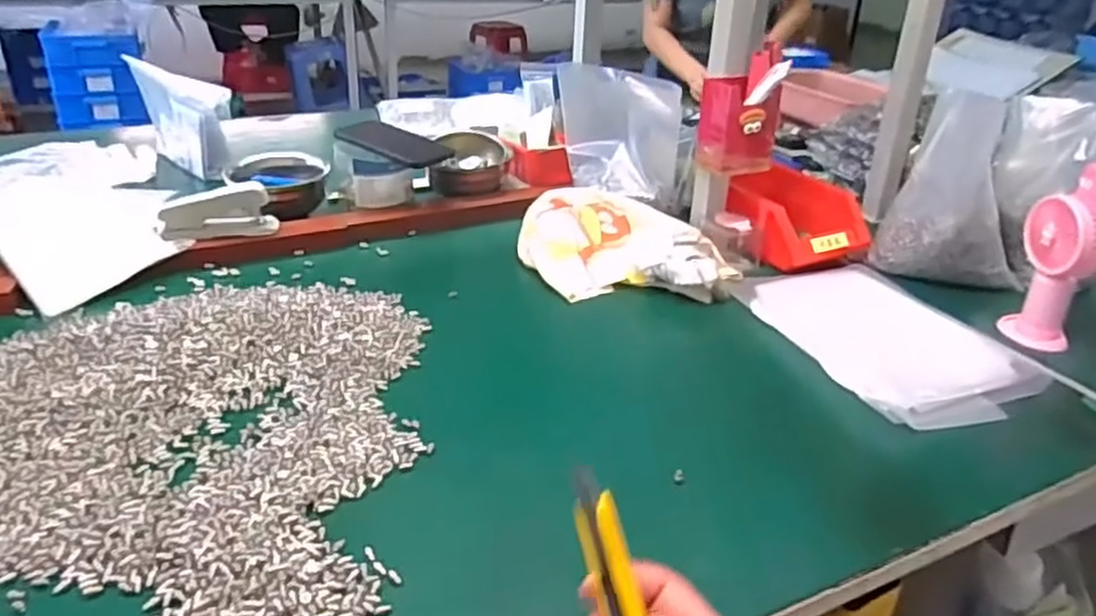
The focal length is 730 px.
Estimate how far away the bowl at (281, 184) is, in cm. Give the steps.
Edge pixels: (228, 177), (327, 177)
Actual size ≈ 12.7 cm
Size in the image = 327 − 228 = 99 px
Distance = focal length × actual size ÷ size in the image = 730 × 12.7 ÷ 99 = 93.6 cm
